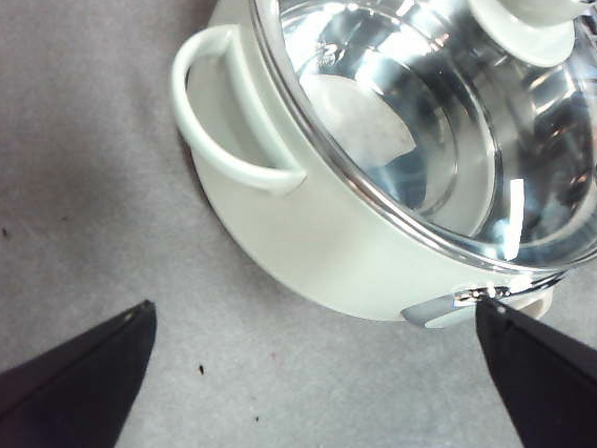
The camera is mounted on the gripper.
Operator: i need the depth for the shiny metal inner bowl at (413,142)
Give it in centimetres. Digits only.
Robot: 37.4
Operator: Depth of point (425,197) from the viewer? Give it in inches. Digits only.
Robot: 13.9
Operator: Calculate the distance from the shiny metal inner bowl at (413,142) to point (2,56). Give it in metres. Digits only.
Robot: 0.281
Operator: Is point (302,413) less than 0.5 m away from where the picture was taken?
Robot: Yes.
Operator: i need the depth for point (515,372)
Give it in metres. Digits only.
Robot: 0.111
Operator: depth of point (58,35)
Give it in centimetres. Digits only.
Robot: 30.4
